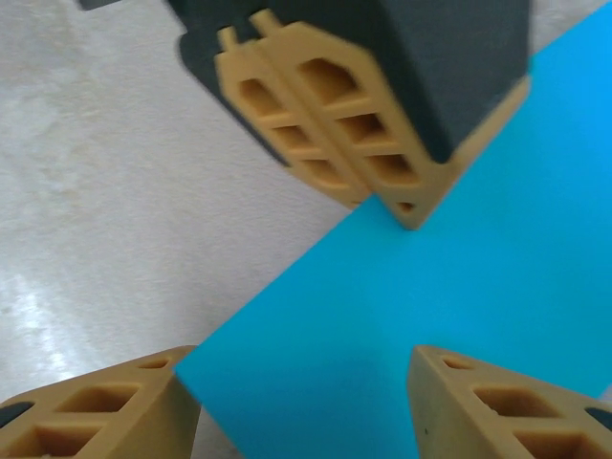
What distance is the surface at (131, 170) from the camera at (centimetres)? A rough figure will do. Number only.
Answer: 13
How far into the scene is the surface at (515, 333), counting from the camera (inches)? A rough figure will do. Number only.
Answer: 4
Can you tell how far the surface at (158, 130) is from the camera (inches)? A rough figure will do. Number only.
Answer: 5
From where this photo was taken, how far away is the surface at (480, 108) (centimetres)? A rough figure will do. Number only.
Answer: 6
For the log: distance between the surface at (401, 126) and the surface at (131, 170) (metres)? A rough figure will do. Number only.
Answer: 0.10
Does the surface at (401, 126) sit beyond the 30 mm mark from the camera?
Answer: Yes
